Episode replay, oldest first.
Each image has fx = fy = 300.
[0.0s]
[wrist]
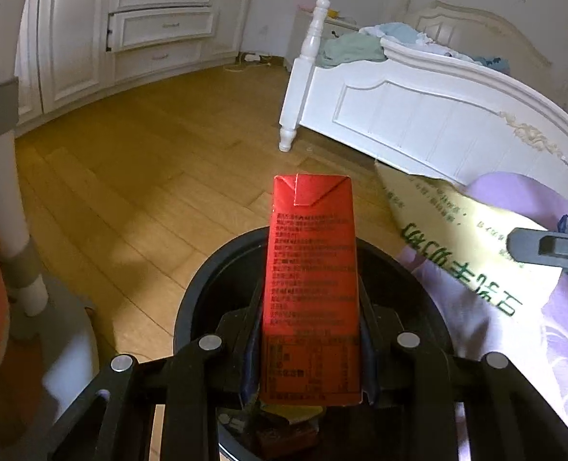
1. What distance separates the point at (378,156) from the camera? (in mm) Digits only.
1195
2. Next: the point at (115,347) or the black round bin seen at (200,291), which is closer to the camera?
black round bin seen at (200,291)
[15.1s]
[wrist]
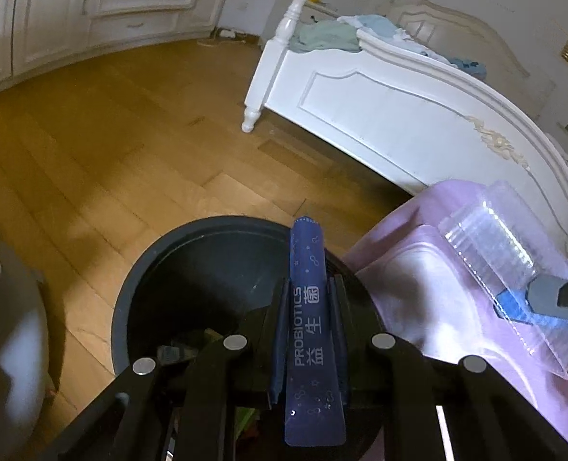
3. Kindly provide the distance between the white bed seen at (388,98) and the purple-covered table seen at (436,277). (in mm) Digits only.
994
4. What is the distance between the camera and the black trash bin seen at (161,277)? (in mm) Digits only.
262
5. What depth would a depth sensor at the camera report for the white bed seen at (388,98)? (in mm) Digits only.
1000
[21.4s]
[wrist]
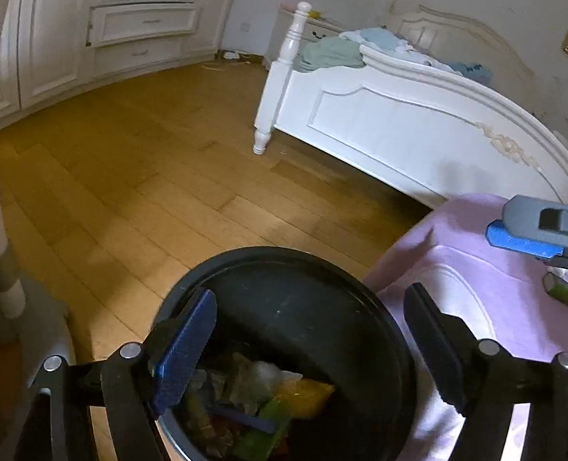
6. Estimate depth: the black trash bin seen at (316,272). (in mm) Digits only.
360
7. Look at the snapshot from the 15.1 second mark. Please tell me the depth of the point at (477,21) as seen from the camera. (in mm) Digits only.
1923
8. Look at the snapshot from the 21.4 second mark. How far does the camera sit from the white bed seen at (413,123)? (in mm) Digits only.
1016
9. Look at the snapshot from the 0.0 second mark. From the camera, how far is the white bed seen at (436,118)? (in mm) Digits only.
972
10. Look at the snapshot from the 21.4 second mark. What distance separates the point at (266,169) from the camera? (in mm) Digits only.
1290
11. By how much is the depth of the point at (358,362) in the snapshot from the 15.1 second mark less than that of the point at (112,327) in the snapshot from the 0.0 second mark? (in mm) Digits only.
554
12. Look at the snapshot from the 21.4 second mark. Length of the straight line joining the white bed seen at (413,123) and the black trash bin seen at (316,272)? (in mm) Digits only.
924
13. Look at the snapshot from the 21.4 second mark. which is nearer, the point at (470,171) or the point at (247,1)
point at (470,171)
